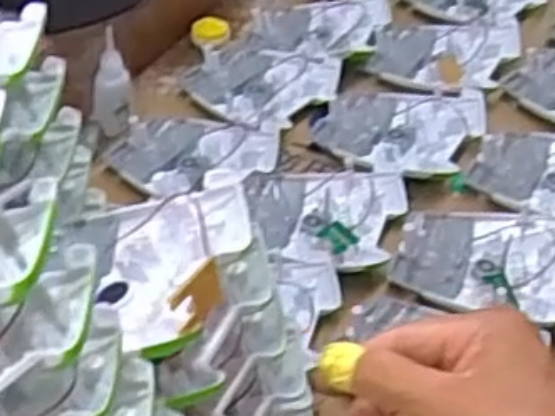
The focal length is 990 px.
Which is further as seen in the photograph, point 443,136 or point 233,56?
point 233,56

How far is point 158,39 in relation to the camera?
830mm

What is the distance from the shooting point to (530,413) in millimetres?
371

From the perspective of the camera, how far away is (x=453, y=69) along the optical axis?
0.785 metres

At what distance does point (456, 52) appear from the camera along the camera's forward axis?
2.657 feet

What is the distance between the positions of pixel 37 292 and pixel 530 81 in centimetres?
55.5

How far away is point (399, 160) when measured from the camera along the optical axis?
704mm

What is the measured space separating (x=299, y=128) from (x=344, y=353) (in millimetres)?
355

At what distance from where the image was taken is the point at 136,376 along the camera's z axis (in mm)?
331

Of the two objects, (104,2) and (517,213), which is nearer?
(517,213)

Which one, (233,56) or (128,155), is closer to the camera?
(128,155)

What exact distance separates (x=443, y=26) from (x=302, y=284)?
32.4cm

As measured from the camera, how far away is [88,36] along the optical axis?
2.490 feet

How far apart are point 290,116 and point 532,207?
0.193m

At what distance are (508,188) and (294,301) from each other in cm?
18.2

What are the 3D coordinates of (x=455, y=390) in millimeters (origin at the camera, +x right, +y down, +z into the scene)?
(68, 70, 383)

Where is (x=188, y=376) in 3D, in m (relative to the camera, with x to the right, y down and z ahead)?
(-0.034, 0.065, 0.378)

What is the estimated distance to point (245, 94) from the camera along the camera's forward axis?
0.772 m

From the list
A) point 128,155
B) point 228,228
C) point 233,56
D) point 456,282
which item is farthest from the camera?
point 233,56

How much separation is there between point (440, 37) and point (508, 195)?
19.2 cm

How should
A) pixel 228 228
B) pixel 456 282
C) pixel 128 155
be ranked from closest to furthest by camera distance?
pixel 228 228 < pixel 456 282 < pixel 128 155

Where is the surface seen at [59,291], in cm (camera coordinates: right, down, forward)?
(-7.0, 2.7, 31.3)

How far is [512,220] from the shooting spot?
65.0cm
